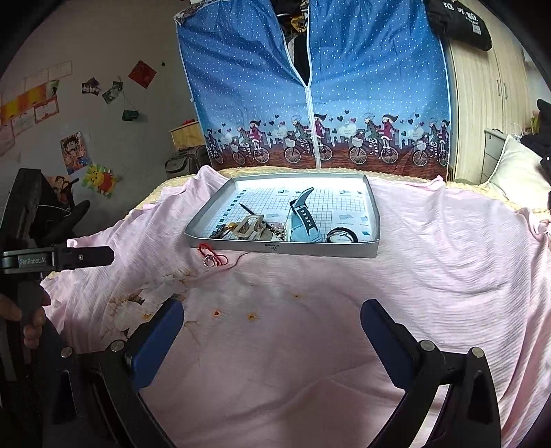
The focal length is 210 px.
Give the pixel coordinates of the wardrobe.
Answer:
(482, 103)

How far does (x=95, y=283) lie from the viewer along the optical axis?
27.9 cm

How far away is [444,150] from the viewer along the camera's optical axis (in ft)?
2.545

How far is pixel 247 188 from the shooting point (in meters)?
0.548

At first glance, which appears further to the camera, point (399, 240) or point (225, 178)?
point (225, 178)

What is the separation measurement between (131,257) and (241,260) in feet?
0.732

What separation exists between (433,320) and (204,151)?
1.582 meters

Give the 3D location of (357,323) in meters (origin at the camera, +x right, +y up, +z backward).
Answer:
(0.093, -0.091, -0.206)

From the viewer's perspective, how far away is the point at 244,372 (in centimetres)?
17.1

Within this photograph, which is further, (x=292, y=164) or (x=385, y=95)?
(x=292, y=164)

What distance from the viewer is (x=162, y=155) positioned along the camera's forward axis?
7.011 feet

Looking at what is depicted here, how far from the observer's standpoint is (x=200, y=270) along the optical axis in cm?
33.8

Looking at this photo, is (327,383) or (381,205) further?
(381,205)

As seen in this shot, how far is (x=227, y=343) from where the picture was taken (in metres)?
0.197

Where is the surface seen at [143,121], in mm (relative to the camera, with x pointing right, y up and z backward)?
(-1454, 1334, -1785)

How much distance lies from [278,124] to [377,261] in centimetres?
100.5

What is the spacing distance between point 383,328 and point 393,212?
34.6 cm

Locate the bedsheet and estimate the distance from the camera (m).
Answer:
[430, 262], 0.247 m

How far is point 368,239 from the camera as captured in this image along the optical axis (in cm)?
32.7
